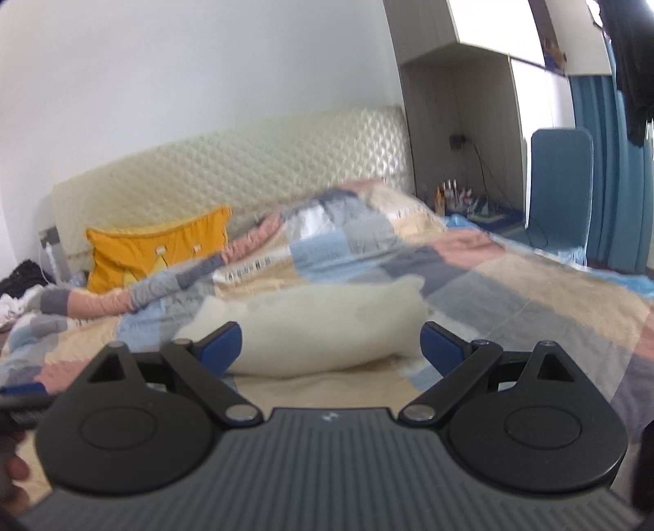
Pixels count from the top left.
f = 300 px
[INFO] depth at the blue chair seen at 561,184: 108.8 cm
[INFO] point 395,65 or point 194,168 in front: point 194,168
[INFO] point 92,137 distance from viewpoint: 105.2 cm
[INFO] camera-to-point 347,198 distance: 114.1 cm
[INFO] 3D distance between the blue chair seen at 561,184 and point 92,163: 224.4 cm
